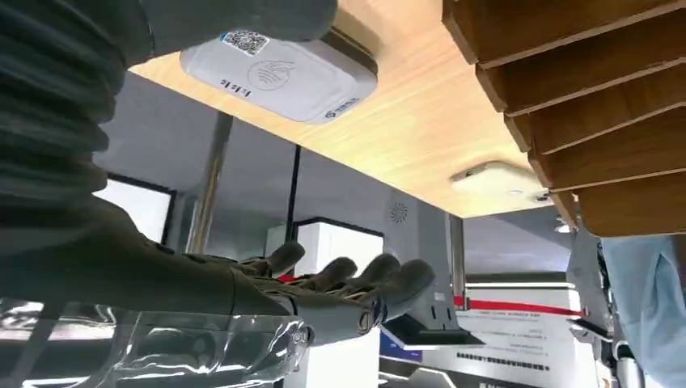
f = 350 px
depth of the spot at (477,18)
In meters, please. No need to be exact. Tell me briefly.

0.13 m, roughly.

Please tell me the depth of the white sensor at (278,77) as seen from the camera. In meters, please. No need to be exact. Tell me briefly.

The camera is 0.25 m from the white sensor at (278,77).

